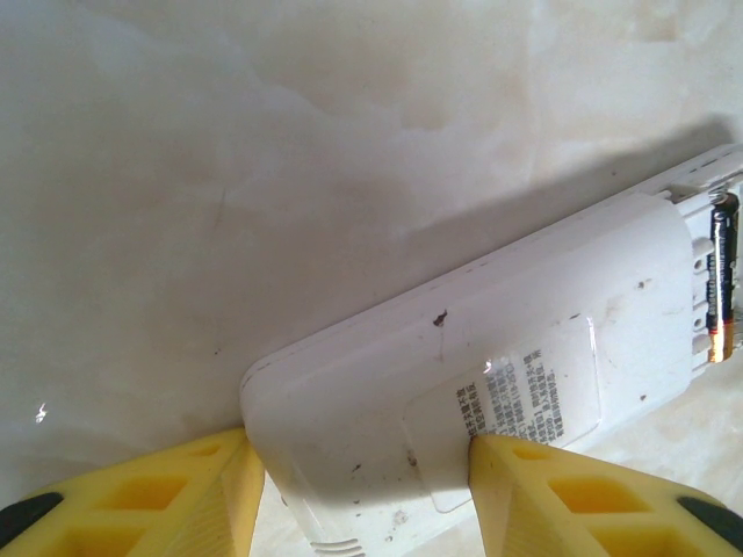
What horizontal direction, left or right, takes the white remote control at (464,383) to the batteries at (722,279) in this picture? right
Picture-wise, does getting the batteries at (722,279) to the white remote control at (464,383) require moving it down or up? down
Does forward motion of 1 cm put the gripper's fingertips on the near side of the point level with the batteries at (722,279)? Yes.
